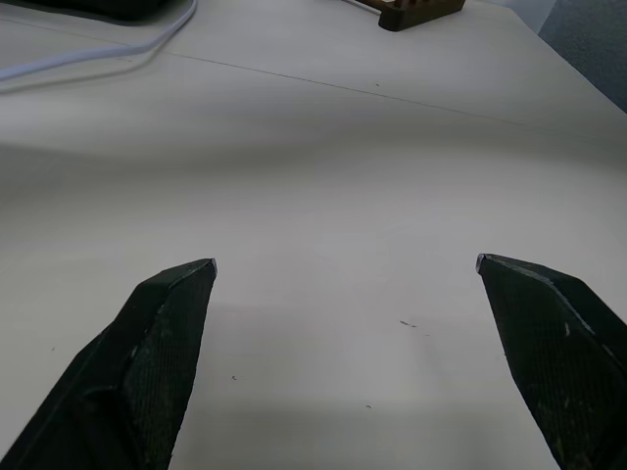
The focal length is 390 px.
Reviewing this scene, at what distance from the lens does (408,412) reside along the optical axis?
129 millimetres

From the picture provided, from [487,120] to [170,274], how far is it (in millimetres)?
291

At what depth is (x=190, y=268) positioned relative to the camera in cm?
8.9

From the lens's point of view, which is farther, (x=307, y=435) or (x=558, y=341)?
(x=307, y=435)

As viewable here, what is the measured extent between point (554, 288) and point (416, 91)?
0.921 feet

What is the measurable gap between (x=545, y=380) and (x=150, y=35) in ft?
1.17

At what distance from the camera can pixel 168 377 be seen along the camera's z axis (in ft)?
0.23

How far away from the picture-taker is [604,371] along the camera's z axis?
60 mm

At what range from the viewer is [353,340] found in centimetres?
14.6

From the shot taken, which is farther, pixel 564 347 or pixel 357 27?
pixel 357 27

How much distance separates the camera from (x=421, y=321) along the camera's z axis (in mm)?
155

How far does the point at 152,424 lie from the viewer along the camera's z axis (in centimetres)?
6.4

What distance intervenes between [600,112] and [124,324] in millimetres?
438

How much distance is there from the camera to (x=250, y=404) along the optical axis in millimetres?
117

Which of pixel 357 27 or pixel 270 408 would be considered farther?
pixel 357 27

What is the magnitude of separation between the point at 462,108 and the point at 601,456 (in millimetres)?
294

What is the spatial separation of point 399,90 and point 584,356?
286mm

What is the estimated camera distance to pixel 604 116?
0.35 meters

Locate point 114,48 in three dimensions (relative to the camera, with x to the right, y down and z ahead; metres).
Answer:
(-0.142, -0.137, 0.280)

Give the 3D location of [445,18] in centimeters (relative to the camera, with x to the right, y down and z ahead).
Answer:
(17.1, -27.2, 47.9)

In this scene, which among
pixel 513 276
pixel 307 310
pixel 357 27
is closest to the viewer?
pixel 513 276

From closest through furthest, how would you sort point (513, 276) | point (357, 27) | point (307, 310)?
1. point (513, 276)
2. point (307, 310)
3. point (357, 27)

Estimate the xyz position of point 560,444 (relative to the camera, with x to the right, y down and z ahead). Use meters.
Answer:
(0.046, 0.038, 0.070)
